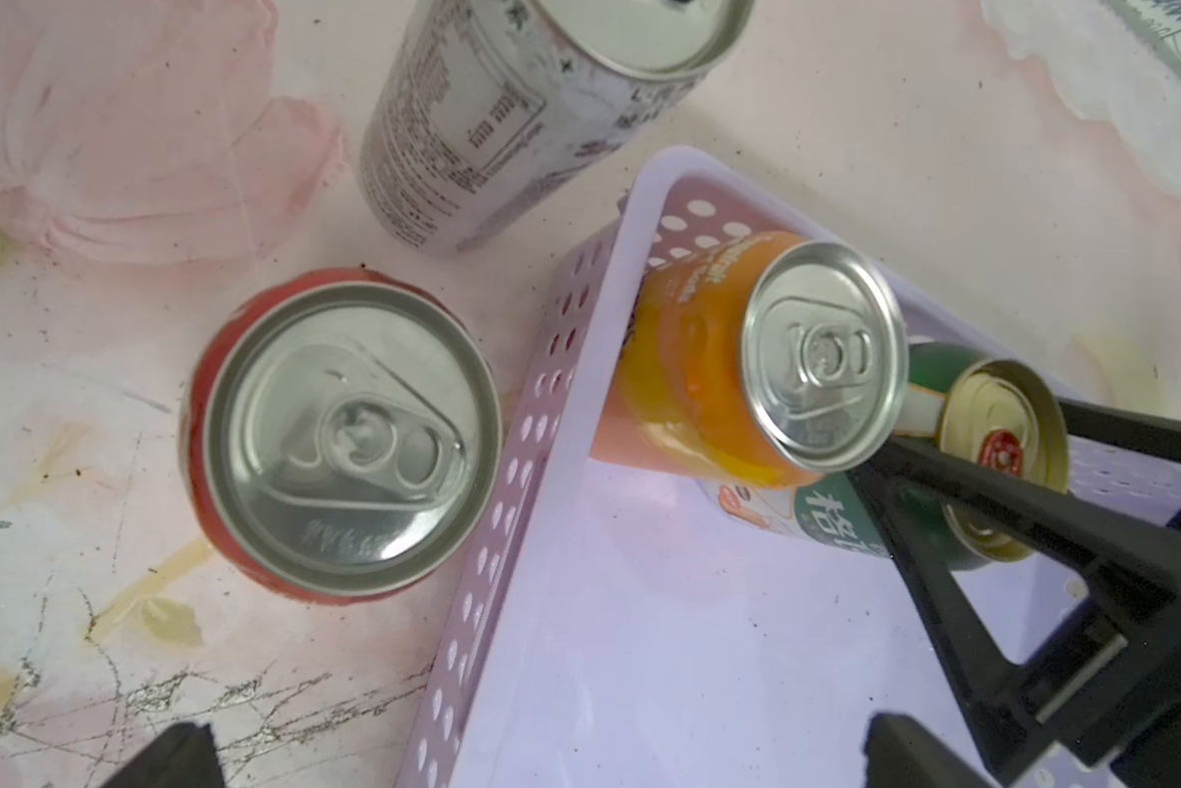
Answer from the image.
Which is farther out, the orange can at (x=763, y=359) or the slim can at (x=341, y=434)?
orange can

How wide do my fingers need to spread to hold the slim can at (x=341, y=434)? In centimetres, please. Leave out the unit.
5.8

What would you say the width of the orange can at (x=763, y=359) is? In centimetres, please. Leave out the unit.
7.4

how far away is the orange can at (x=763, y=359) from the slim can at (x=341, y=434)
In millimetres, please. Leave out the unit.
99

